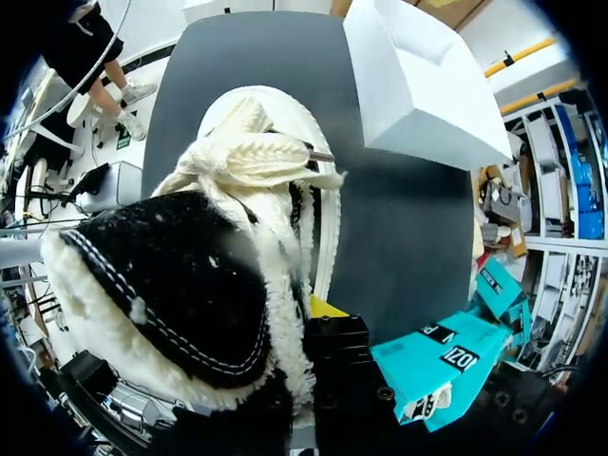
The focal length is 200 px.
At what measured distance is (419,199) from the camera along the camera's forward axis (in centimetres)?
32.3

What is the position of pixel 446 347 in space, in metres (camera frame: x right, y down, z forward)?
(0.257, 0.220, 0.241)

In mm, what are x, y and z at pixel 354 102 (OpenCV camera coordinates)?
(91, -221, 304)

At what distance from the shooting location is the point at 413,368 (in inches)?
8.69

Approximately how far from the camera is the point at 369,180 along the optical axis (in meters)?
0.307

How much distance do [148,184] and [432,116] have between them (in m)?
0.419

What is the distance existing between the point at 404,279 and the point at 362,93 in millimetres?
341

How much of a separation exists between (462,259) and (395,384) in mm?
309

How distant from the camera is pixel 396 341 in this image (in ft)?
1.012

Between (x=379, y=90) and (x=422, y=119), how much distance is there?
8.9cm

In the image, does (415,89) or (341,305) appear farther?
(341,305)

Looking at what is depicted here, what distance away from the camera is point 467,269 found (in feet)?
1.150

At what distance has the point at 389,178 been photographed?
0.313 metres

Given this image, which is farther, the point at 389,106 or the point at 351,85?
the point at 351,85

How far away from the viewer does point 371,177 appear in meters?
0.308

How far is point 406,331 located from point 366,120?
1.317 feet

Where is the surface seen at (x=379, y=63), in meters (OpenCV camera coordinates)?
(0.113, -0.243, 0.211)

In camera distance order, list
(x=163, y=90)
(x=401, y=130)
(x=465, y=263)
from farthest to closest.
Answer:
1. (x=465, y=263)
2. (x=163, y=90)
3. (x=401, y=130)

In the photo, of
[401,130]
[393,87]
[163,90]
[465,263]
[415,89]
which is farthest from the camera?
[465,263]

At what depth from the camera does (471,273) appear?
0.354 m

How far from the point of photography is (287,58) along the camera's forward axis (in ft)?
0.933

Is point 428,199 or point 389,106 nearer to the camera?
point 389,106

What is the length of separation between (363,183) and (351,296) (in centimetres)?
18.3
